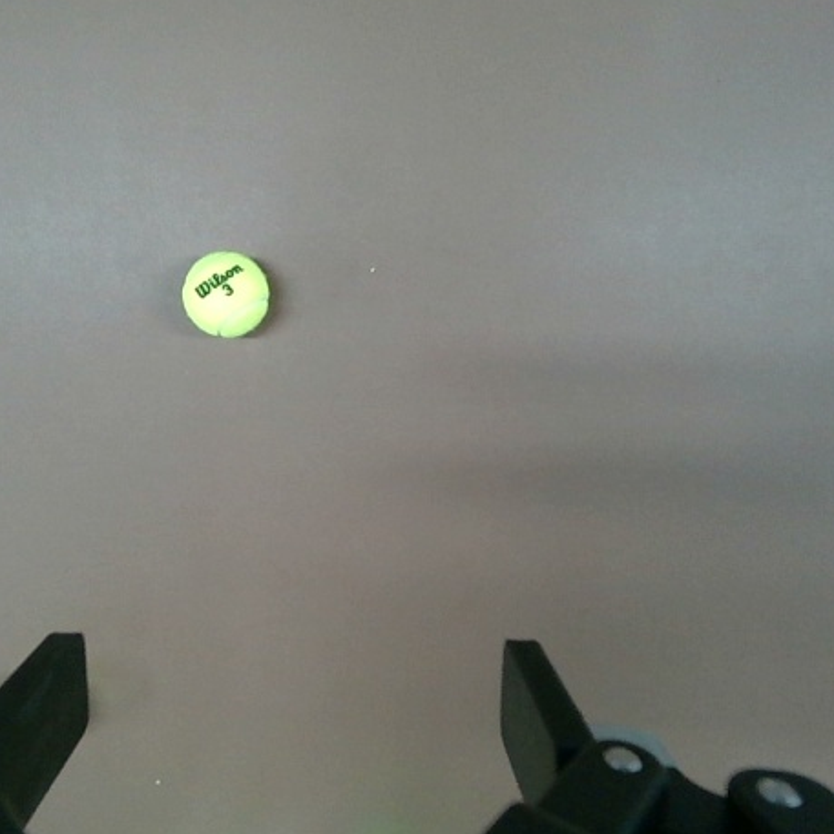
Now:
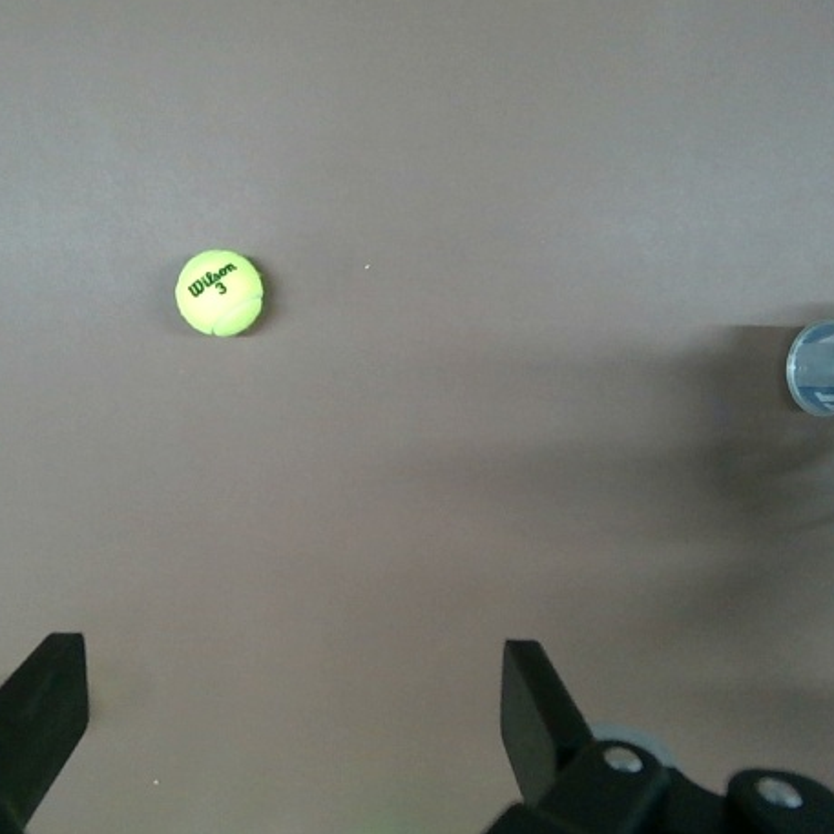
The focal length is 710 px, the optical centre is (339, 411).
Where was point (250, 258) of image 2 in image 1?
[257, 260]
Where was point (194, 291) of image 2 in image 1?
[201, 292]
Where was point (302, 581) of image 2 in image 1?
[305, 582]
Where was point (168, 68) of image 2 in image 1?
[176, 70]
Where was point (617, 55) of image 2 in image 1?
[623, 61]
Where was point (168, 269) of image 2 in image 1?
[175, 270]
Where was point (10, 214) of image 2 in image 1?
[16, 214]
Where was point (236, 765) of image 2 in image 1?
[238, 766]
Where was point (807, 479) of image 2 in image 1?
[809, 483]
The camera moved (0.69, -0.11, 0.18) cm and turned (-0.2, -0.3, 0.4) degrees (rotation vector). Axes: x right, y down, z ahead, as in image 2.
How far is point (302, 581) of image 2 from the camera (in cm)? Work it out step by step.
Match in image 1: (305, 582)
Lens distortion: small
Corrected for the turn = (305, 582) rotated by (0.2, 0.3, -0.4) degrees = (310, 580)
Shift in x = 310 - 302 = 8 px, too small to triangulate
Estimated depth ~ 65.0 cm
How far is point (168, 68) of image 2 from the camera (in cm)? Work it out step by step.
Match in image 1: (176, 70)
Lens distortion: small
Corrected for the turn = (176, 70) rotated by (0.2, 0.3, -0.4) degrees = (177, 68)
Shift in x = 177 - 168 = 9 px, too small to triangulate
Estimated depth ~ 57.4 cm
